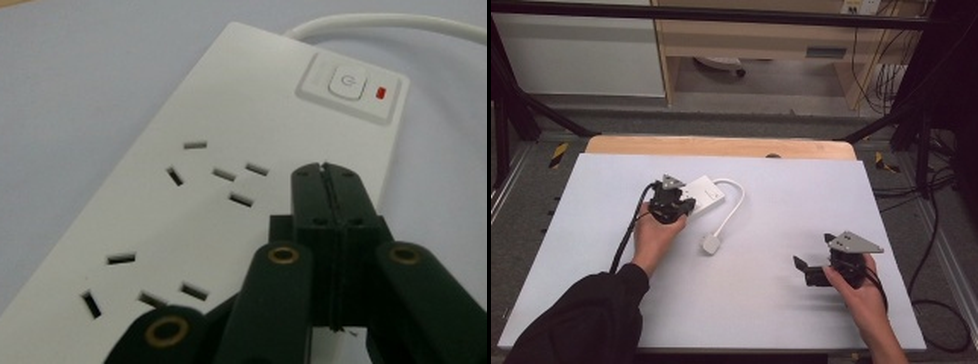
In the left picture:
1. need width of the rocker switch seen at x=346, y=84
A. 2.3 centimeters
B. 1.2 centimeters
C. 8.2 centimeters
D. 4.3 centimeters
B.
